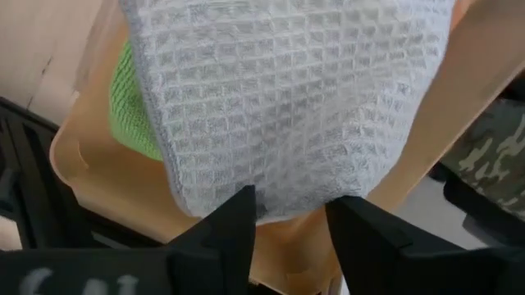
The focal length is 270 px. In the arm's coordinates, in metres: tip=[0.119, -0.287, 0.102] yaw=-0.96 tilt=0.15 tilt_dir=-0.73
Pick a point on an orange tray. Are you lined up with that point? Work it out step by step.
Orange tray: at (107, 204)
Spot straight below the gripper: (289, 196)
Offset right in the image ≈ -0.095 m
Offset up in the image ≈ -0.025 m
Image right, in the arm's axes = (cos(yaw), sin(yaw)) = (cos(-0.96), sin(-0.96)) = (0.574, -0.819)
Image up, in the arm's axes = (-sin(yaw), cos(yaw)) = (0.819, 0.574)
Move = offset right * image right + offset up * image up = -0.095 * (0.574, -0.819) + (-0.025) * (0.819, 0.574) = (-0.075, 0.063) m
Target = tip + move = (0.119, -0.287) + (-0.075, 0.063) = (0.044, -0.224) m
Distance to move = sqrt((-0.075)^2 + 0.063^2) = 0.098 m
Lined up (within 0.02 m)? 0.098 >= 0.02, so no
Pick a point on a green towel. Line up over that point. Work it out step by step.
Green towel: at (134, 115)
Spot straight below the gripper: (289, 196)
Offset right in the image ≈ -0.077 m
Offset up in the image ≈ 0.025 m
Image right, in the arm's axes = (cos(yaw), sin(yaw)) = (cos(-0.96), sin(-0.96)) = (0.574, -0.819)
Image up, in the arm's axes = (-sin(yaw), cos(yaw)) = (0.819, 0.574)
Move = offset right * image right + offset up * image up = -0.077 * (0.574, -0.819) + 0.025 * (0.819, 0.574) = (-0.024, 0.077) m
Target = tip + move = (0.119, -0.287) + (-0.024, 0.077) = (0.095, -0.210) m
Distance to move = sqrt((-0.024)^2 + 0.077^2) = 0.081 m
Already lined up (within 0.02 m)? 0.081 >= 0.02, so no
